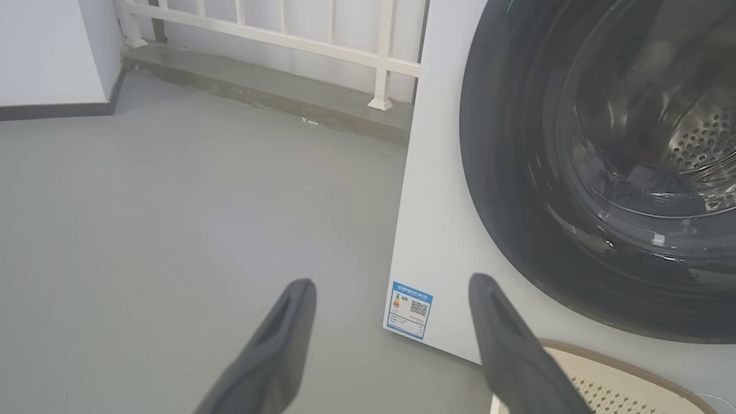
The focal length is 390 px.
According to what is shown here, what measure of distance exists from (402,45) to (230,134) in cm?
60.8

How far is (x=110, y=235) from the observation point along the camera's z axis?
84.9 cm

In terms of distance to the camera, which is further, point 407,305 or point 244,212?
point 244,212

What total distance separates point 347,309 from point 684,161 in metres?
0.551

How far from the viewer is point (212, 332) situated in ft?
2.141

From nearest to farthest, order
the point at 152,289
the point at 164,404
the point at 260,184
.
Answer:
1. the point at 164,404
2. the point at 152,289
3. the point at 260,184

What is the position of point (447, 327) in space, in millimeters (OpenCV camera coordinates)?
(125, 189, 585)

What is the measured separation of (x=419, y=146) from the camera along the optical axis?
44.7cm

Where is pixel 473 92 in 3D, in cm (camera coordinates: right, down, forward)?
(10.3, -11.0, 36.5)

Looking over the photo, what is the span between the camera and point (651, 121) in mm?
360

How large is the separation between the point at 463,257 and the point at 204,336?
0.445 meters

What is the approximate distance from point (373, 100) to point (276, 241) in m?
0.613

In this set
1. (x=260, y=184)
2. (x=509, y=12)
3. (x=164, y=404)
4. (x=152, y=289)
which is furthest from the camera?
(x=260, y=184)

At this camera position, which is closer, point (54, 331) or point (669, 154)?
point (669, 154)

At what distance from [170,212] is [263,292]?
35.5cm

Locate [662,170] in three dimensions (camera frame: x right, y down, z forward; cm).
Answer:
(31.2, -3.9, 37.5)

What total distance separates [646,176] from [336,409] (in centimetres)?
50.1

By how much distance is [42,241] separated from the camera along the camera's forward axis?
82.3cm

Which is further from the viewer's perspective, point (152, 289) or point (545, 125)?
point (152, 289)

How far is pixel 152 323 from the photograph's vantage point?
2.176 ft

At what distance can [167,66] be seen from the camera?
1419mm

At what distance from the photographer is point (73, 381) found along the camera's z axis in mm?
571

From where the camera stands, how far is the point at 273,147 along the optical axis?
1.217 meters
